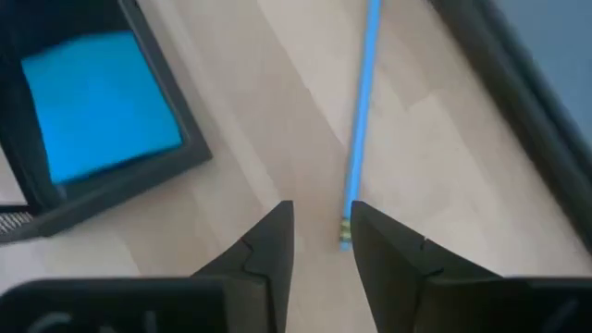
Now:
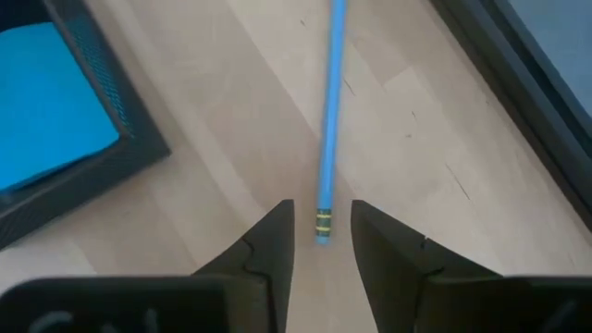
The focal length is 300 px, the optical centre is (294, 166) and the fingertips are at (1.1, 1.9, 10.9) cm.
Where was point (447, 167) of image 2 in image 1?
[459, 184]
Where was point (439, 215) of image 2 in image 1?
[451, 227]
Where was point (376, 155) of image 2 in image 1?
[398, 170]
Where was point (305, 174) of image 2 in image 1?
[333, 182]
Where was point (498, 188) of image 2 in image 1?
[504, 204]
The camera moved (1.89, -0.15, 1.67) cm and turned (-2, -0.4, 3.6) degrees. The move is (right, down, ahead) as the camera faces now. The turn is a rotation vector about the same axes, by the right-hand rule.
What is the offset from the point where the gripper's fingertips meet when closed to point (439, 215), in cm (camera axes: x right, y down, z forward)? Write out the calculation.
Match in image 1: (451, 227)
Lens distortion: small
Corrected for the turn = (451, 227) rotated by (2, 0.4, -3.6) degrees = (456, 206)
Parallax in x = 456 - 439 = 17 px
Pixels from centre = 456 - 294 = 162 px
Depth = (focal length * move right - pixels from centre * move ahead) / parallax = (300 * 1.89 - 162 * 1.67) / 17 = (567 - 270.54) / 17 = 296.46 / 17 = 17.4 cm
Right of the camera = (x - centre x) * depth / focal length = (439 - 294) * 17.4 / 300 = 8.4 cm
Down from the camera = (y - centre y) * depth / focal length = (215 - 166) * 17.4 / 300 = 2.8 cm
From the fingertips = (right, down, depth) - fingertips = (8.4, 2.8, 17.4) - (1.1, 1.9, 10.9) = (7.3, 0.9, 6.5) cm
Between the fingers? no
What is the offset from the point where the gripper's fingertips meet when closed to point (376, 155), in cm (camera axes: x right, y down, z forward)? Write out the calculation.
Match in image 1: (398, 170)
Lens distortion: small
Corrected for the turn = (398, 170) rotated by (2, 0.4, -3.6) degrees = (400, 153)
Parallax in x = 400 - 376 = 24 px
Pixels from centre = 400 - 294 = 106 px
Depth = (focal length * move right - pixels from centre * move ahead) / parallax = (300 * 1.89 - 106 * 1.67) / 24 = (567 - 177.02) / 24 = 389.98 / 24 = 16.2 cm
Right of the camera = (x - centre x) * depth / focal length = (376 - 294) * 16.2 / 300 = 4.4 cm
Down from the camera = (y - centre y) * depth / focal length = (155 - 166) * 16.2 / 300 = -0.6 cm
From the fingertips = (right, down, depth) - fingertips = (4.4, -0.6, 16.2) - (1.1, 1.9, 10.9) = (3.3, -2.5, 5.3) cm
Between the fingers? no
